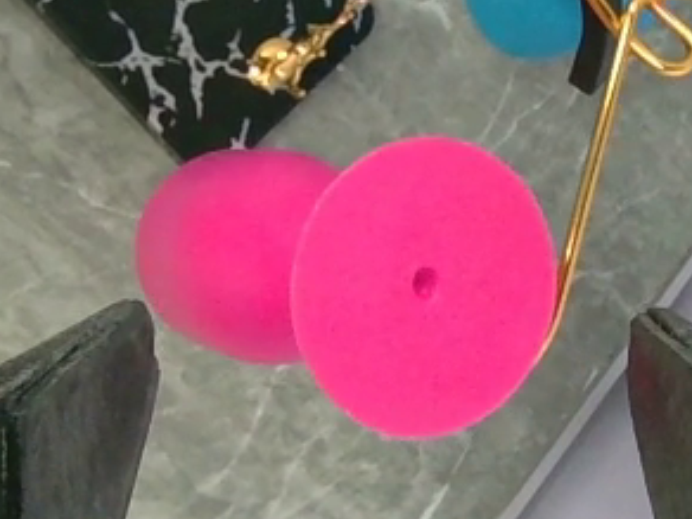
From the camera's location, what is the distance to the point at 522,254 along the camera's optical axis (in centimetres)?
24.7

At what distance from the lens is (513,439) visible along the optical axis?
58.4 cm

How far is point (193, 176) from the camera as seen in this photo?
34.7 cm

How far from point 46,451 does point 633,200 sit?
1.853 ft

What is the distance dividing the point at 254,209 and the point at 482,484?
329mm

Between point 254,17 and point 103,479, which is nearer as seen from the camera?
point 103,479

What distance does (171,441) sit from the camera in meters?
0.496

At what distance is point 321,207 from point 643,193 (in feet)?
1.497

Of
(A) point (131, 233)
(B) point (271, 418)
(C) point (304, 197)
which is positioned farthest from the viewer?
(B) point (271, 418)

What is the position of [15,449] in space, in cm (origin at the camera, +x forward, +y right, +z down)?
(10.2, -3.4, 2.0)

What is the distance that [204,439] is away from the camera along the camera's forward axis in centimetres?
50.3

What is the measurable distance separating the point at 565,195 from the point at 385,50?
0.155 metres

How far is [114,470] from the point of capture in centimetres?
13.4

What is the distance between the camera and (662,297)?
647 mm

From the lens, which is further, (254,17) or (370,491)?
(370,491)

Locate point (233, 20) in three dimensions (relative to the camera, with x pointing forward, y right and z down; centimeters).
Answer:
(48.5, -5.8, -12.4)

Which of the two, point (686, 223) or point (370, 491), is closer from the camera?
point (370, 491)

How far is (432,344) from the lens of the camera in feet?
0.781

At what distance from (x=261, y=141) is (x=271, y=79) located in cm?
3.3

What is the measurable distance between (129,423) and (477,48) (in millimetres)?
468

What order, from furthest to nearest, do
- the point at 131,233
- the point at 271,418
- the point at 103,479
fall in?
the point at 271,418
the point at 131,233
the point at 103,479

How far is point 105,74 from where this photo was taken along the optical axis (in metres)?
0.460

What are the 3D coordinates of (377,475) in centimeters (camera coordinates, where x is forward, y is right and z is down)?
(54.6, 1.9, 12.4)
